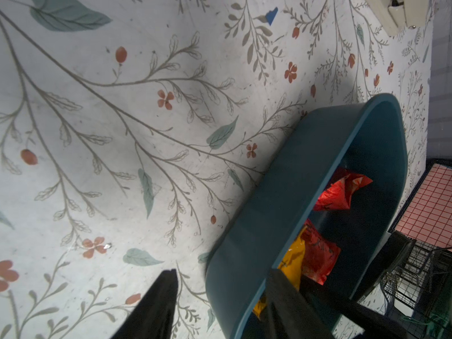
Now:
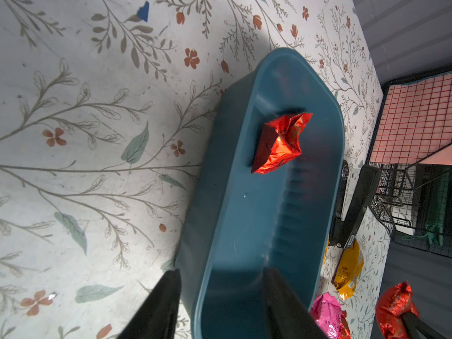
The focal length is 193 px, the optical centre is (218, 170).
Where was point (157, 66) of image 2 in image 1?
[263, 68]
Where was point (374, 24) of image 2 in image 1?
[442, 100]
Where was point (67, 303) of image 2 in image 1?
[116, 258]
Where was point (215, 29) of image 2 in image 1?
[317, 53]
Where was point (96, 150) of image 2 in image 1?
[190, 125]
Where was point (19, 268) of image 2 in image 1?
[94, 208]
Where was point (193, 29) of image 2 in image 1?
[301, 46]
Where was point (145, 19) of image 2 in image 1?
[269, 22]
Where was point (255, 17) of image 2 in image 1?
[351, 55]
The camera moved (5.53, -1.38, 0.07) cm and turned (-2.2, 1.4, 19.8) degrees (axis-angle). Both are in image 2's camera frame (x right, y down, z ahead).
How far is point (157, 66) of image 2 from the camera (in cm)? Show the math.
Match in image 1: (263, 68)
Lens distortion: small, but non-square pixels can throw off triangulation
Depth ≈ 16.1 cm
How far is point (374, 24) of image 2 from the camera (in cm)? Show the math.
Match in image 1: (442, 100)
Lens distortion: small, but non-square pixels can throw off triangulation
Depth ≈ 41.4 cm
